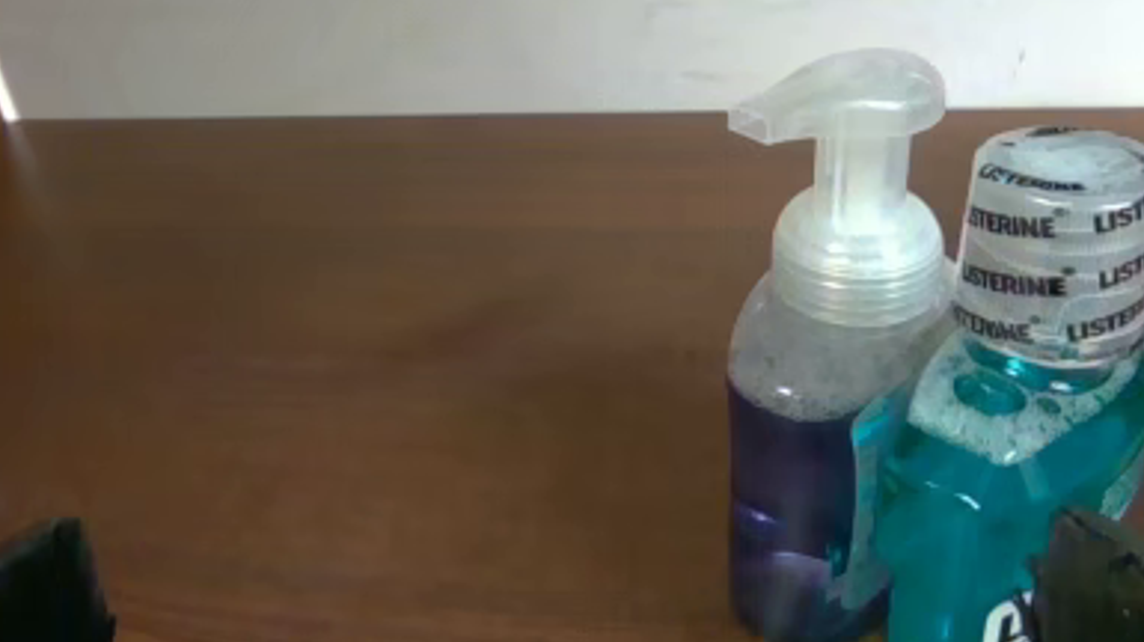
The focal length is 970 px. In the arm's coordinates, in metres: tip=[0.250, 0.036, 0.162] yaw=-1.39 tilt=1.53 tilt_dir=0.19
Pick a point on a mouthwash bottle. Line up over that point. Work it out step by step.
Mouthwash bottle: at (1020, 441)
Spot straight below the gripper: below the image
Offset right in the image ≈ 0.072 m
Offset up in the image ≈ 0.057 m
Image right, in the arm's axes = (cos(yaw), sin(yaw)) = (cos(-1.39), sin(-1.39)) = (0.180, -0.984)
Image up, in the arm's axes = (-sin(yaw), cos(yaw)) = (0.984, 0.180)
Move = offset right * image right + offset up * image up = 0.072 * (0.180, -0.984) + 0.057 * (0.984, 0.180) = (0.069, -0.061) m
Target = tip + move = (0.250, 0.036) + (0.069, -0.061) = (0.319, -0.025) m
Distance to move = sqrt(0.069^2 + (-0.061)^2) = 0.092 m
Lined up already (within 0.02 m)? 0.092 >= 0.02, so no
